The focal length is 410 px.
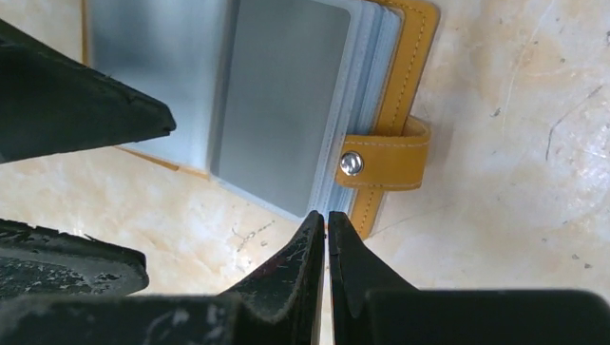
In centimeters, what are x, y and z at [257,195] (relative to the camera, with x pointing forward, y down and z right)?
(19.9, 1.1, -2.2)

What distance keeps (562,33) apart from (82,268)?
162 mm

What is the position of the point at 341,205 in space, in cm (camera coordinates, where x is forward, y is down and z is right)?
(18.0, 1.5, 1.6)

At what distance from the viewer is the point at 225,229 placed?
223 millimetres

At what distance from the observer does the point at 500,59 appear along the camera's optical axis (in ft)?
0.46

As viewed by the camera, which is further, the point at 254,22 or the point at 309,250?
the point at 254,22

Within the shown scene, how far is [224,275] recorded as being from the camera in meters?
0.23

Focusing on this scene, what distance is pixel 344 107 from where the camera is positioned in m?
0.16

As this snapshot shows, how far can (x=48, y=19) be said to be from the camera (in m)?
0.23

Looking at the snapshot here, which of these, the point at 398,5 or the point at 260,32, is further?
the point at 260,32

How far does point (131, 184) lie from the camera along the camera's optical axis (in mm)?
243

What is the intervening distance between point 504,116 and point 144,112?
0.14m

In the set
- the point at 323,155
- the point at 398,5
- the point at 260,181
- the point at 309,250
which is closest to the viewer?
the point at 309,250

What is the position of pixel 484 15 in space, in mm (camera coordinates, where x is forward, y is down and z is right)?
(139, -56, 63)

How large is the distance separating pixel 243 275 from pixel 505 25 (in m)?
0.17

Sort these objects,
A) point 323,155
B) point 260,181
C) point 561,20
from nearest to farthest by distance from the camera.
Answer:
point 561,20 < point 323,155 < point 260,181

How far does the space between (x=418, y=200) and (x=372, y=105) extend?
0.147ft

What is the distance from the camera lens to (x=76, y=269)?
0.360 feet

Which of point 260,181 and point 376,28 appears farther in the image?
point 260,181

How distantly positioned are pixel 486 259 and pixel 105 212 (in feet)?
0.72

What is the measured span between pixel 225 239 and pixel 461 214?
0.12 m

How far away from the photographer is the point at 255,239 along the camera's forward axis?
216 mm

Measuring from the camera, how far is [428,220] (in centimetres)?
17.2
